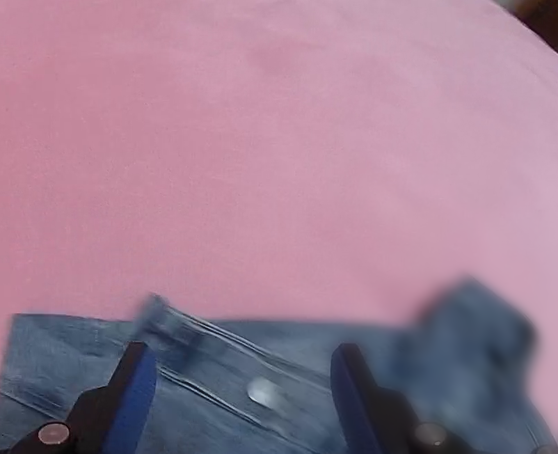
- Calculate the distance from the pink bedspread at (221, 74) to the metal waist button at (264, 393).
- 12.1 inches
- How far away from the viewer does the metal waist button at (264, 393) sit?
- 10.5 inches
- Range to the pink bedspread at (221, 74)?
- 16.3 inches
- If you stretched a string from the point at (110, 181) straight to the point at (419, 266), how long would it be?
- 11.5 inches
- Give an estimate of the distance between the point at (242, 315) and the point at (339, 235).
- 4.9 inches
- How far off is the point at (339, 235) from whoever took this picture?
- 14.9 inches
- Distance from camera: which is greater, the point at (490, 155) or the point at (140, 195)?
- the point at (490, 155)
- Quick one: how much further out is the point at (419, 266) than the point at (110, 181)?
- 3.5 inches
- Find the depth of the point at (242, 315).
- 12.0 inches
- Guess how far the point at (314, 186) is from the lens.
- 15.5 inches
